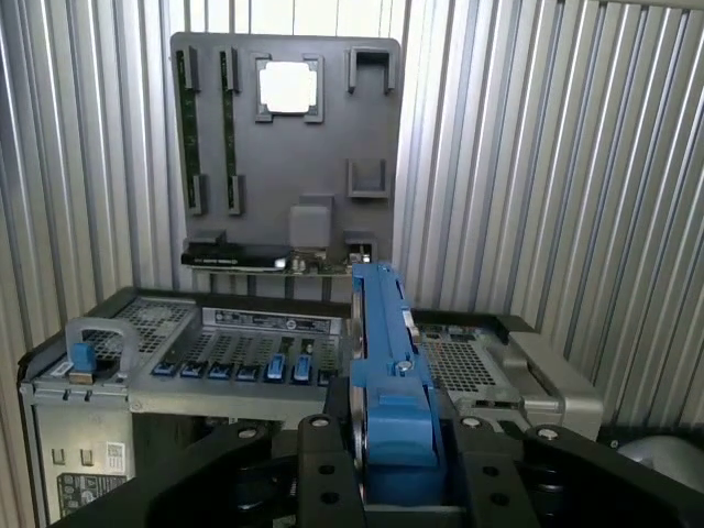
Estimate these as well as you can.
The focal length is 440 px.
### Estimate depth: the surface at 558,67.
About 40.3 cm from the camera.

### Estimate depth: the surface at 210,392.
About 30.2 cm from the camera.

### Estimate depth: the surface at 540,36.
About 39.6 cm from the camera.

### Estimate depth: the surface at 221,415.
About 30.2 cm from the camera.

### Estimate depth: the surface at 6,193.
About 42.3 cm from the camera.

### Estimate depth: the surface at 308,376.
About 33.2 cm from the camera.

